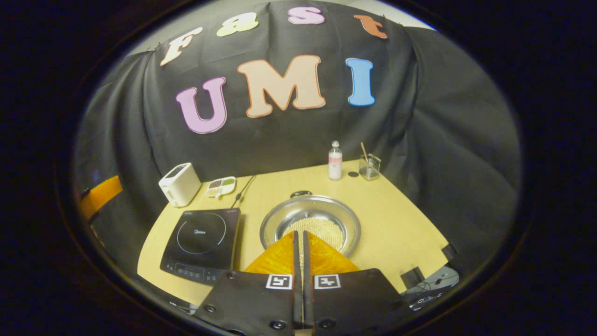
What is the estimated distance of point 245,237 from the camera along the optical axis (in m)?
0.434

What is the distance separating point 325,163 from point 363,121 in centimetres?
34.2

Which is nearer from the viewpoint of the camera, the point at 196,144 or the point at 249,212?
the point at 249,212

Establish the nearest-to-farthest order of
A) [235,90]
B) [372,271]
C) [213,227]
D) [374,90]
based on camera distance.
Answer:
[372,271] < [213,227] < [235,90] < [374,90]

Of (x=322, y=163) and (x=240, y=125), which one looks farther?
(x=322, y=163)

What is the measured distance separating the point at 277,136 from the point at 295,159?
0.555ft

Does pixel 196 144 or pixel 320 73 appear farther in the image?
pixel 196 144

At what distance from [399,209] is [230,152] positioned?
812mm

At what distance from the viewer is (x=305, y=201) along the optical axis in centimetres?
48.5

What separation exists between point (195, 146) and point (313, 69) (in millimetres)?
726

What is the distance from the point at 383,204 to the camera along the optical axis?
1.603ft

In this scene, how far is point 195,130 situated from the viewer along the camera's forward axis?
0.598m

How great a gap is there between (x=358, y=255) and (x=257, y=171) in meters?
0.667

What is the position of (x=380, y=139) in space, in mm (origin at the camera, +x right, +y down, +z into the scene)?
(477, -214, 767)

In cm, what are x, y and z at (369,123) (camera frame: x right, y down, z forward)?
(37.7, -29.5, 70.3)

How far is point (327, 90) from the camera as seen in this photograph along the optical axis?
59.1 centimetres

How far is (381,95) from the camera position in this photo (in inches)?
24.18

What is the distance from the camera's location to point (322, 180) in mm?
694

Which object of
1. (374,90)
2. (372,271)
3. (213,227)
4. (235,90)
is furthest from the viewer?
(374,90)

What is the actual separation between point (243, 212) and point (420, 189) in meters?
1.002

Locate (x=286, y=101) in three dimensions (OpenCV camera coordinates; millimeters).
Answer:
(-57, -357, 601)

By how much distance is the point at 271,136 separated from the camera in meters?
0.696

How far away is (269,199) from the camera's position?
0.609 meters
